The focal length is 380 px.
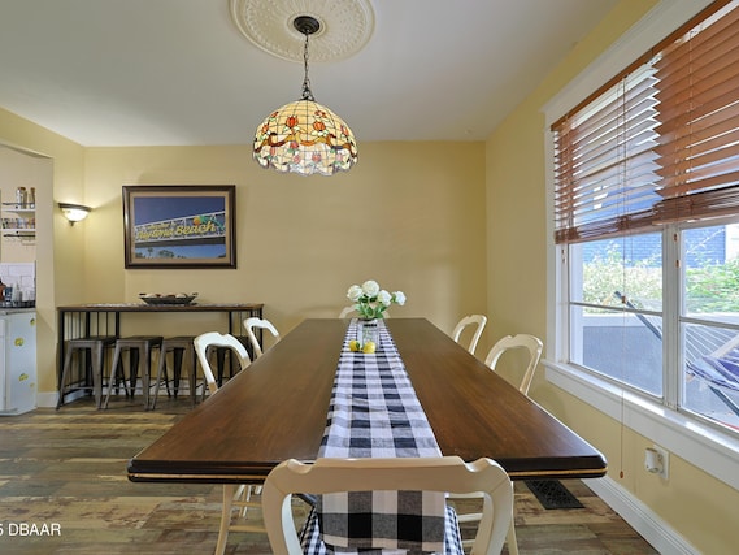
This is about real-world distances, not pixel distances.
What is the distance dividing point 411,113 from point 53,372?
4.05 meters

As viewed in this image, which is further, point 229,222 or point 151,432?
point 229,222

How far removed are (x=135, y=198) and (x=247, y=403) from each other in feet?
11.9

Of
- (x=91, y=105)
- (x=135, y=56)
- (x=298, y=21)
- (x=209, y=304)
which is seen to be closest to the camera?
(x=298, y=21)

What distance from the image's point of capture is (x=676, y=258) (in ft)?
5.13

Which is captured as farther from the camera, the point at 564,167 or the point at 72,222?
the point at 72,222

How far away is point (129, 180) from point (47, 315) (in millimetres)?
1506

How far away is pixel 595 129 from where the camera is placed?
203 cm

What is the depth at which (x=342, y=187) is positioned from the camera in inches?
152

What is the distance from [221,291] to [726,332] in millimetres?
3805

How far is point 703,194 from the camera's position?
137 centimetres

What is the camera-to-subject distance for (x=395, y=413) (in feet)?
3.38

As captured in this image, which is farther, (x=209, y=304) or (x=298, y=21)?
(x=209, y=304)

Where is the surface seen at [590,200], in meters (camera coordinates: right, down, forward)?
(1.23, -0.43, 2.09)

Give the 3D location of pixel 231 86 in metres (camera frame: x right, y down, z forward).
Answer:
(-0.96, -1.34, 2.64)

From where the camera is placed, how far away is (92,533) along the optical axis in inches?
70.4

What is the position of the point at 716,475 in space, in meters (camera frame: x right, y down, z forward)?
(1.22, 0.70, 1.32)

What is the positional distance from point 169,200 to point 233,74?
6.21 feet

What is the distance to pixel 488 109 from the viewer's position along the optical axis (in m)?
3.06

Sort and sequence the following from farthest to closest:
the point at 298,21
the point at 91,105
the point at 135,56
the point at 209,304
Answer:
the point at 209,304 → the point at 91,105 → the point at 135,56 → the point at 298,21

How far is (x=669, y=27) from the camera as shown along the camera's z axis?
1.51m

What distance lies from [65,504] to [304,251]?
257 centimetres

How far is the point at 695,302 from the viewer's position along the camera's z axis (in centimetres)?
150
